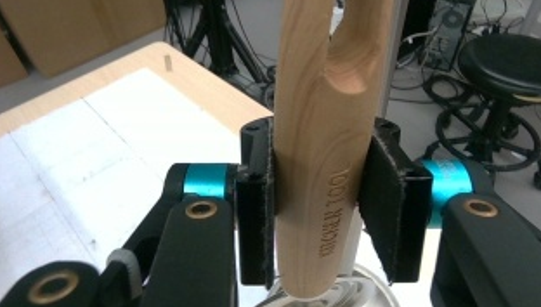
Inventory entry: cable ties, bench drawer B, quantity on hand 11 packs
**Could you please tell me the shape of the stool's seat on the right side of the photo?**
Round

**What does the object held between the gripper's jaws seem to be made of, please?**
Wood, at least its handle

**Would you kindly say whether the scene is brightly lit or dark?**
Brightly lit

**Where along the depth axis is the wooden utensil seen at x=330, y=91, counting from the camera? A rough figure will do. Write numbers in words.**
Eight centimetres.

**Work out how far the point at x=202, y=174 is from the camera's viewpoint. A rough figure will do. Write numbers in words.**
Nine centimetres.

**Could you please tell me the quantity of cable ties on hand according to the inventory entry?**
11 packs

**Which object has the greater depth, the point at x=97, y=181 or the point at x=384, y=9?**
The point at x=97, y=181.

